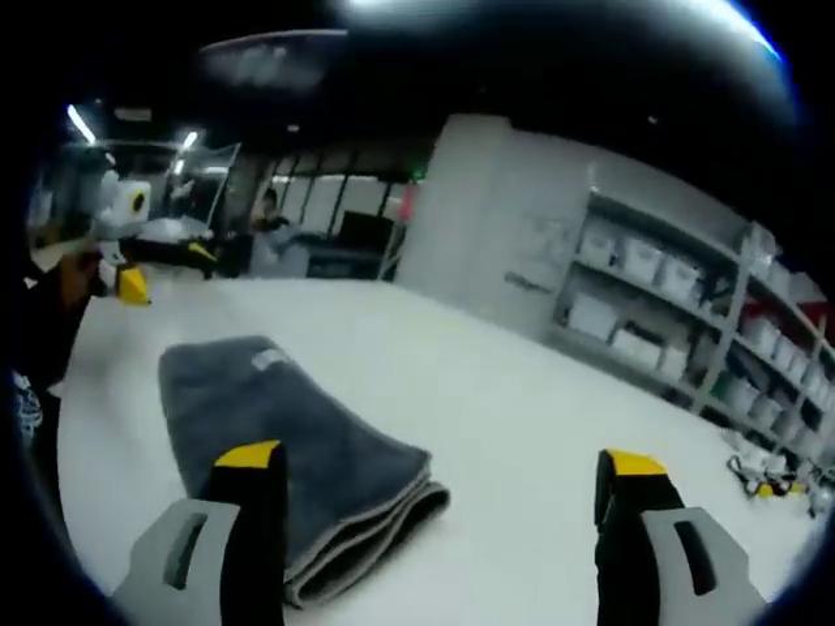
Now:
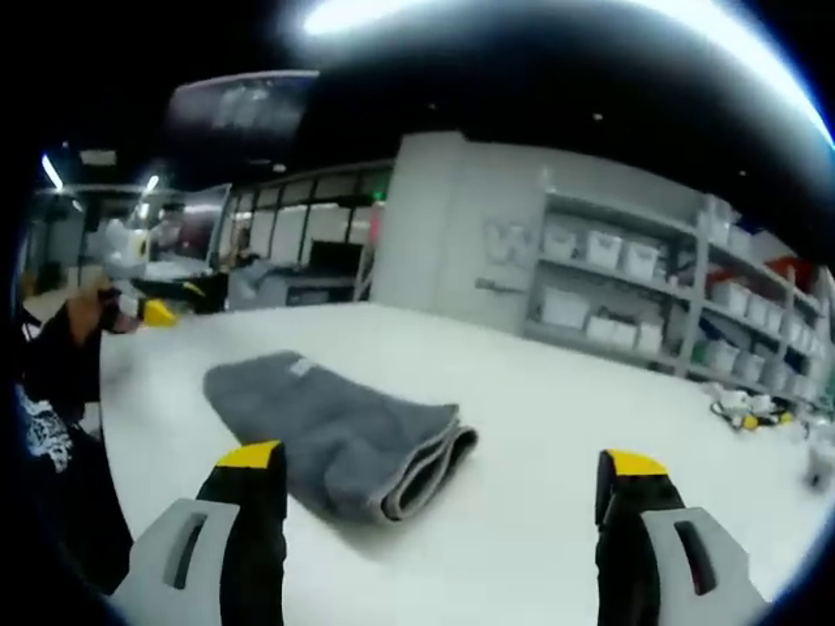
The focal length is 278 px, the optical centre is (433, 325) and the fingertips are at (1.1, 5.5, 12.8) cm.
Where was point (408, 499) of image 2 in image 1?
[325, 582]
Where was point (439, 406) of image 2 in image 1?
[409, 446]
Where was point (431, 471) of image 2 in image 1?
[367, 547]
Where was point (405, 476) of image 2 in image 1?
[324, 552]
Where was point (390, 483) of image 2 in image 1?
[305, 556]
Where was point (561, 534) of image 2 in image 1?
out of view
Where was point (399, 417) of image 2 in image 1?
[357, 453]
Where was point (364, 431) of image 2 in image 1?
[310, 461]
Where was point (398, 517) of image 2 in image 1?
[300, 605]
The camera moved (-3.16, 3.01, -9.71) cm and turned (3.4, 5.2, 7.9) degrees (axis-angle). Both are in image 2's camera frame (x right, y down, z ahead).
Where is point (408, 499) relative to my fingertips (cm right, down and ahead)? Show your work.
Same point in image 1: (325, 582)
Lens distortion: too large to triangulate
Depth ≈ 18.9 cm
Right of the camera ≈ -2.0 cm
Down from the camera ≈ 13.9 cm
Offset = (right, down, depth) − fingertips = (-2.0, 13.9, 18.9) − (1.1, 5.5, 12.8) = (-3.1, 8.4, 6.1) cm
Would the fingertips close on that exact spot? no
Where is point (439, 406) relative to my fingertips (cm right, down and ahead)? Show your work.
Same point in image 1: (409, 446)
Lens distortion: too large to triangulate
Depth ≈ 30.8 cm
Right of the camera ≈ 0.6 cm
Down from the camera ≈ 9.2 cm
Offset = (right, down, depth) − fingertips = (0.6, 9.2, 30.8) − (1.1, 5.5, 12.8) = (-0.5, 3.7, 18.0) cm
Would the fingertips close on that exact spot? no
